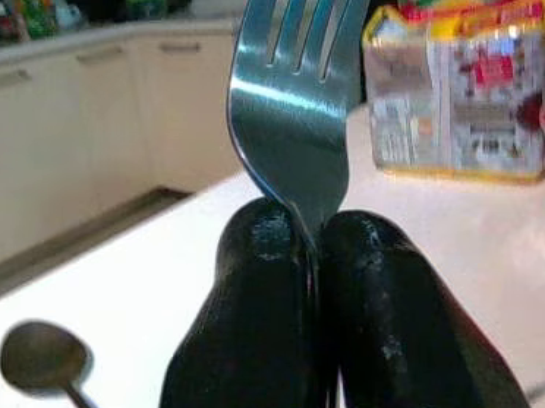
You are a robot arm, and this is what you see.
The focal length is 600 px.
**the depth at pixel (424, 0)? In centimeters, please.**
54cm

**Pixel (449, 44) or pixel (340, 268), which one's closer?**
pixel (340, 268)

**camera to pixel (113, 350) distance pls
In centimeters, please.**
32cm

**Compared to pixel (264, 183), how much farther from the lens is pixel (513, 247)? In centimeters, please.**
28cm

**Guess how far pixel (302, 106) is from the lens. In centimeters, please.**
12cm

